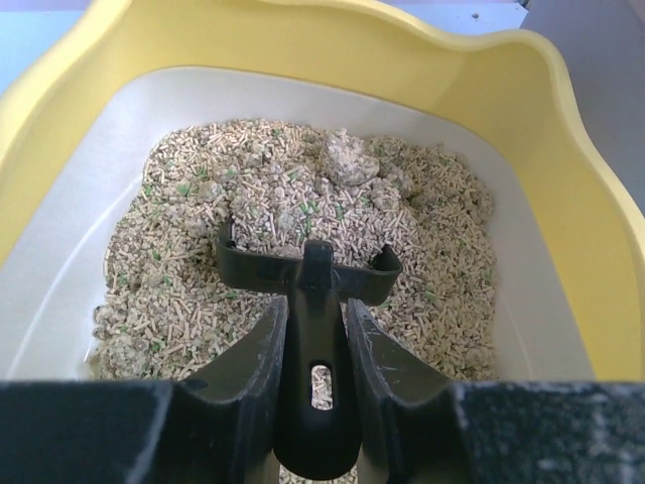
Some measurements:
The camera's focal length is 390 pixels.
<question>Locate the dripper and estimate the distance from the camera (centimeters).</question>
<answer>I can't see the dripper here.</answer>
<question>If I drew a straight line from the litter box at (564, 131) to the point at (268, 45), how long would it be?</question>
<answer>17.1 cm</answer>
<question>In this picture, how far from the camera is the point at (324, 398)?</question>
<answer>10.5 cm</answer>
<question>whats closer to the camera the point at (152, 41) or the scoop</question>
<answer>the scoop</answer>
